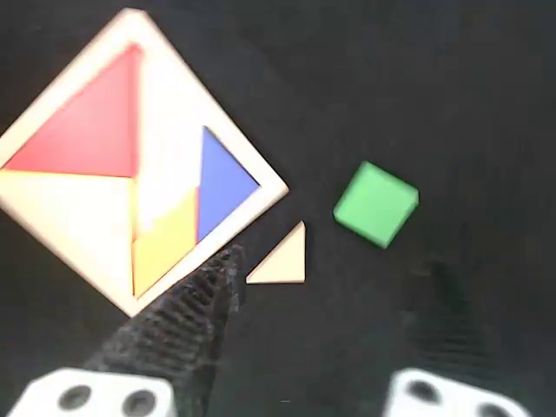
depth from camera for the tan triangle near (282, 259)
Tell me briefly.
Somewhere near 24.1 centimetres.
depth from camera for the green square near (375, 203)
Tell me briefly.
Somewhere near 22.8 centimetres.
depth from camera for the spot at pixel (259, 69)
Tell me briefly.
Somewhere near 21.5 centimetres.
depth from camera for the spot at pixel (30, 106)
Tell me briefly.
Somewhere near 20.8 centimetres.
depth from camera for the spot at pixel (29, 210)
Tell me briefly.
Somewhere near 22.0 centimetres.
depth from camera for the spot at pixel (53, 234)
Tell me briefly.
Somewhere near 22.4 centimetres.
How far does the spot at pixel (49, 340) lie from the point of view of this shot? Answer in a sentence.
It's roughly 24.1 centimetres from the lens.
